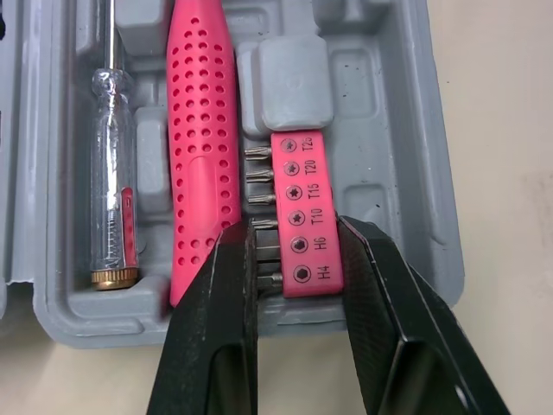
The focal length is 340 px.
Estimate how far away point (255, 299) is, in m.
0.084
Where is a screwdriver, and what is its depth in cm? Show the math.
Position in the image: (113, 173)
Opposite edges: (90, 145), (134, 144)
Size in pixels = sqrt((134 - 90)^2 + (145 - 144)^2) = 44 px
Real size ≈ 1.3 cm
Distance = focal length * real size / size in pixels = 340 * 1.3 / 44 = 10.0 cm
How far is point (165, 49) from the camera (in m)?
0.109
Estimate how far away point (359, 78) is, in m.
0.111
